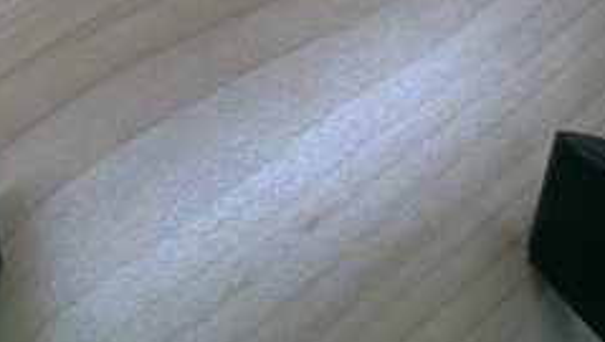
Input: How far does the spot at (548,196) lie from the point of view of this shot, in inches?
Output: 3.5 inches from the camera.
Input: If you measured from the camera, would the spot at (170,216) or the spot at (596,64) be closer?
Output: The spot at (170,216) is closer to the camera.
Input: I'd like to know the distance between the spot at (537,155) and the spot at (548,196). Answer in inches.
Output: Just about 1.0 inches.
